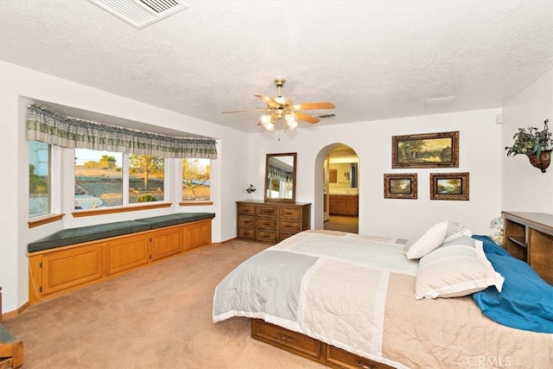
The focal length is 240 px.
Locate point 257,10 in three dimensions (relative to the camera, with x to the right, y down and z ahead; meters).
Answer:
(-0.14, -1.21, 1.68)

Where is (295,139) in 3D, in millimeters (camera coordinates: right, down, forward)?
(435, -1052, 5621)

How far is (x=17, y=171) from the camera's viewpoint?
2.53 metres

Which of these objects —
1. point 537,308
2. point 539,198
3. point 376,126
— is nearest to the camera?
point 537,308

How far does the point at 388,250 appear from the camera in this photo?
254cm

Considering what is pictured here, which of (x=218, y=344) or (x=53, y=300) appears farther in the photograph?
(x=53, y=300)

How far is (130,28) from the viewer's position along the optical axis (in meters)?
1.91

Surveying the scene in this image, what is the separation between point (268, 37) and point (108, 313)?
3.13 m

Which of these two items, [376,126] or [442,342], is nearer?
[442,342]

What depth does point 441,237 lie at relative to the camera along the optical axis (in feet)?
7.00

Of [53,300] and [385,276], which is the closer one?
[385,276]

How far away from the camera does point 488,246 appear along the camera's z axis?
7.66 feet

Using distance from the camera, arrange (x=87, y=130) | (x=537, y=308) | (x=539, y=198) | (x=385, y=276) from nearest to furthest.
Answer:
(x=537, y=308), (x=385, y=276), (x=539, y=198), (x=87, y=130)

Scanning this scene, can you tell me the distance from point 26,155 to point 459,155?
618 centimetres

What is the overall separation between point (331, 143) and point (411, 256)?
340 centimetres

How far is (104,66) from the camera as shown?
8.24 ft

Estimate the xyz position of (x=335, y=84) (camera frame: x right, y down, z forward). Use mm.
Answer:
(729, -1234, 2955)

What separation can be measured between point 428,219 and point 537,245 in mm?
2370

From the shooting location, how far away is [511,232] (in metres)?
2.65

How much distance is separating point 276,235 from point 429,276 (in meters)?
3.80

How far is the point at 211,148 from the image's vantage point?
5.09 m

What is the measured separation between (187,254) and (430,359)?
4.03m

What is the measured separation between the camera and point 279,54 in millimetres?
2230
